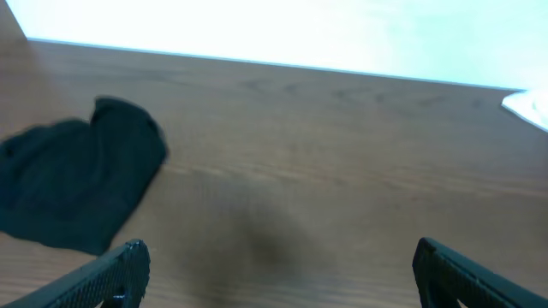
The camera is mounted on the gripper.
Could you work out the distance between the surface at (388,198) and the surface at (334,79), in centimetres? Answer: About 32.9 centimeters.
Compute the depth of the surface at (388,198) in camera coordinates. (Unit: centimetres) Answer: Somewhere near 43.3 centimeters.
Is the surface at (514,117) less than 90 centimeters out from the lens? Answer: yes
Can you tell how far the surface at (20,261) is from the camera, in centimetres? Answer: Close to 31.6 centimeters.
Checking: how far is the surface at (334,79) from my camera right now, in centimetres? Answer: The depth is 65.0 centimeters.
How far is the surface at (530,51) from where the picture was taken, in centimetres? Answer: Somewhere near 63.8 centimeters.
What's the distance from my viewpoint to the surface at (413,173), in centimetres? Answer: 47.5 centimeters, roughly.
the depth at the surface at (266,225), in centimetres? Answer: It's roughly 38.1 centimeters from the lens.
